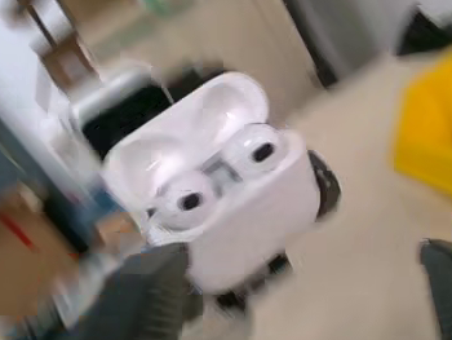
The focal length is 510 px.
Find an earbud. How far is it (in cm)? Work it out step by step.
Location: (255, 149)
Edge pixels: (235, 170), (275, 130)
Apparent span = sqrt((275 - 235)**2 + (170 - 130)**2) = 57 px
Actual span ~ 1.9 cm
Depth = focal length * actual span / apparent span = 510 * 1.9 / 57 = 17.0 cm
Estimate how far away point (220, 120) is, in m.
0.181
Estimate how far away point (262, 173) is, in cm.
16.3
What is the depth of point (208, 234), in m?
0.162
